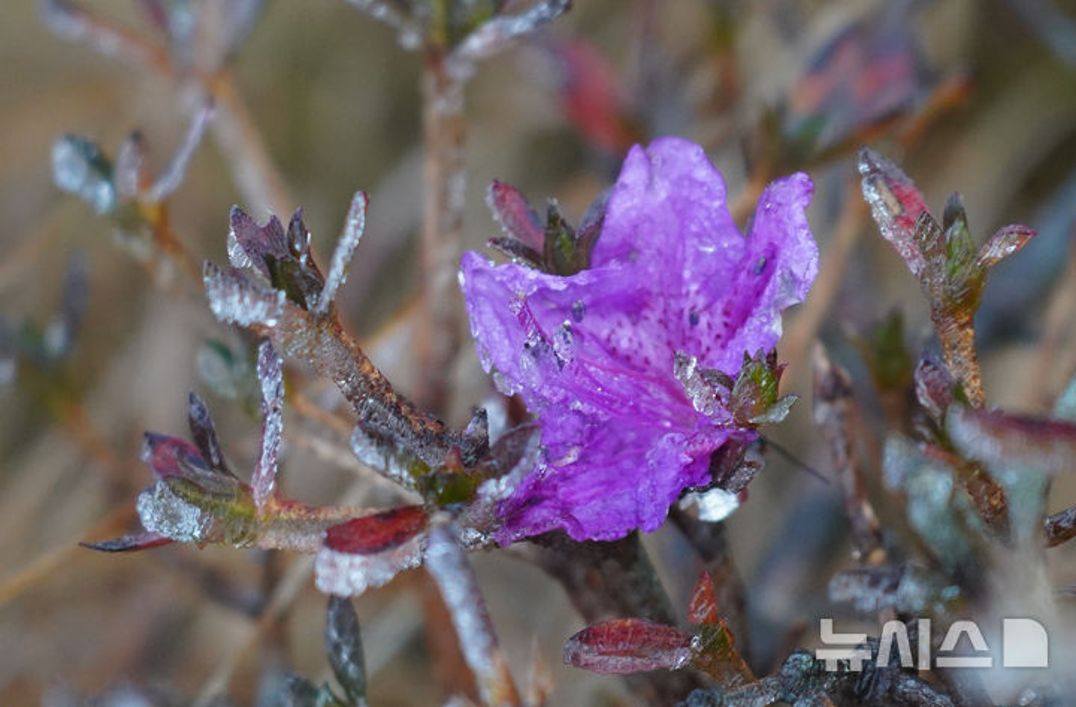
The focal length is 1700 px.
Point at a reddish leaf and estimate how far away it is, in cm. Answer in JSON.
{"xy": [628, 647], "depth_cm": 16.4}
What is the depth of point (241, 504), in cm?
16.2
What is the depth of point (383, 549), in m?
0.15
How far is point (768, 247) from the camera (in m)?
0.17
